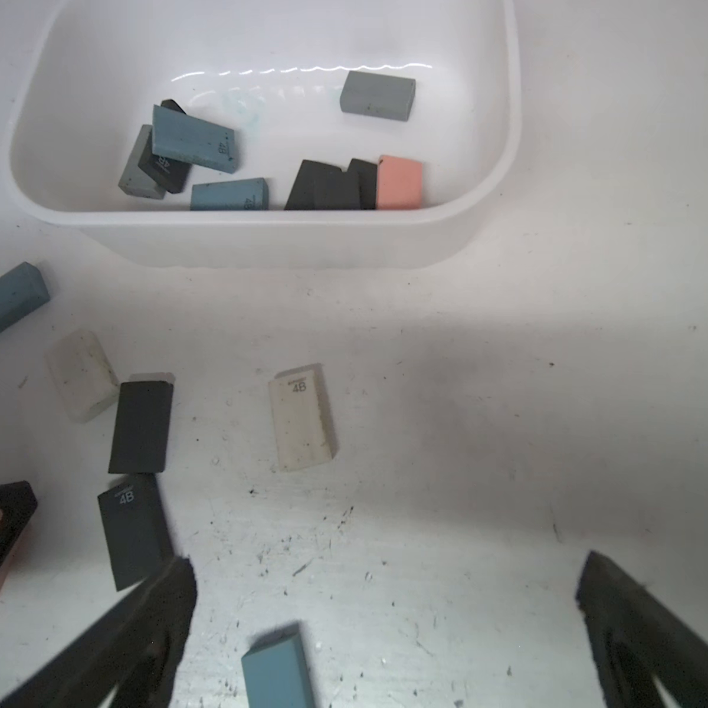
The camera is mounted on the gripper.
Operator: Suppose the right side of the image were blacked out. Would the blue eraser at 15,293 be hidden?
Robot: no
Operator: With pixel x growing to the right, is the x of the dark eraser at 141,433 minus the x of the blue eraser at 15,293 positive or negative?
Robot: positive
